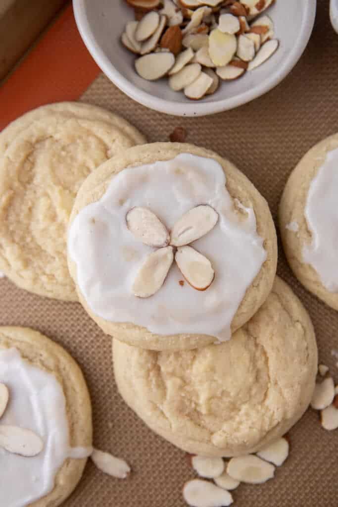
Q: How far does the camera sit from the almond slice on icing at [153, 272]?
A: 10.7in, roughly.
Q: Give me the longest visible dimension of the almond slice on icing at [153, 272].
A: Probably 0.8in.
Q: Please check if the iced sugar cookie at [171, 246]'s width goes beyond 2.4in. Reply YES or NO.
A: YES
Q: Ignore everything else; how wide is the almond slice on icing at [153, 272]?
A: 0.4in
Q: If I drew a straight line from the almond slice on icing at [153, 272] to the iced sugar cookie at [171, 246], how long would it be?
A: It's about 0.4in.
